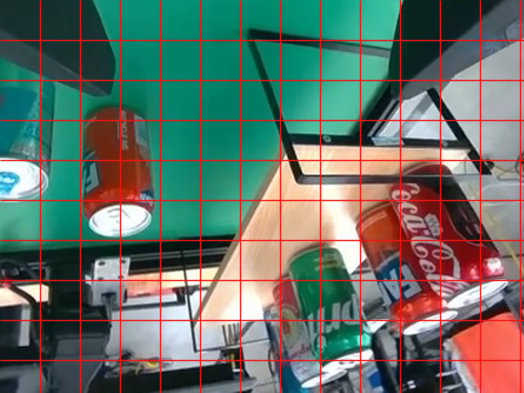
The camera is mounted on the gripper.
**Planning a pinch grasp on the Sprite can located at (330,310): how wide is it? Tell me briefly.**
2.5 in or so.

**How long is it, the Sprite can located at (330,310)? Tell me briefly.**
About 5.0 in.

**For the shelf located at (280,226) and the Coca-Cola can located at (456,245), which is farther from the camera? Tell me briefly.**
The shelf.

